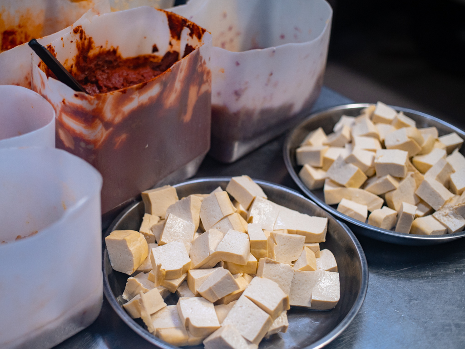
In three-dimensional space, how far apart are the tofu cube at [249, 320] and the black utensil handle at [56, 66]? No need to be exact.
about 0.34 m
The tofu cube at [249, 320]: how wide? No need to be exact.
about 0.03 m
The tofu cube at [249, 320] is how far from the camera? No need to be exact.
about 0.65 m
